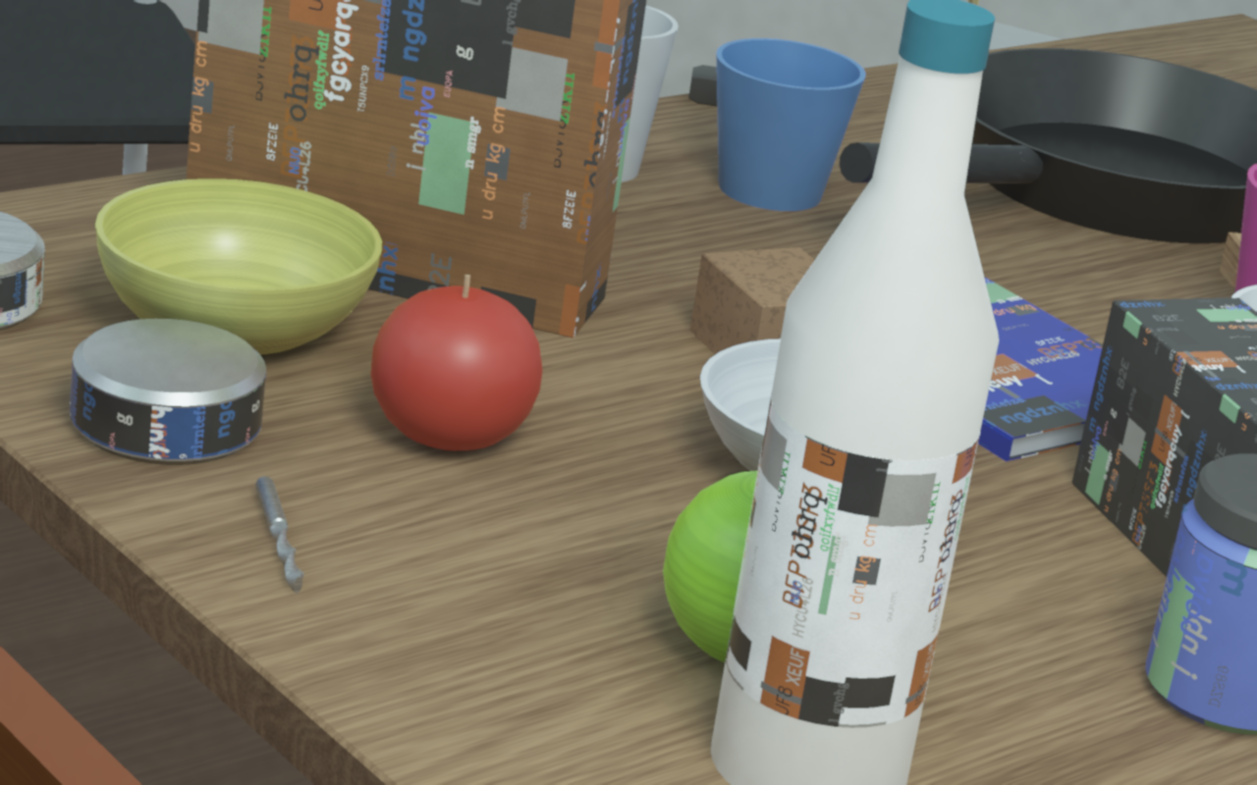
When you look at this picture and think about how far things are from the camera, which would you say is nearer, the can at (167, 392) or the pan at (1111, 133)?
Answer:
The can
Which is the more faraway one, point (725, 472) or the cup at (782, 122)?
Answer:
The cup at (782, 122)
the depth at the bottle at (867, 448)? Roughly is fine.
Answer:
1.0 meters
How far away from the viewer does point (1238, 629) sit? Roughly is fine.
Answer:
1.1 meters
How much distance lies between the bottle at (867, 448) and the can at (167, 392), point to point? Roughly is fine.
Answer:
0.4 meters
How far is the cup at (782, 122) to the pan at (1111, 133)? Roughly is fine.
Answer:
0.3 meters
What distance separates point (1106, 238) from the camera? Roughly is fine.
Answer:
1.6 meters
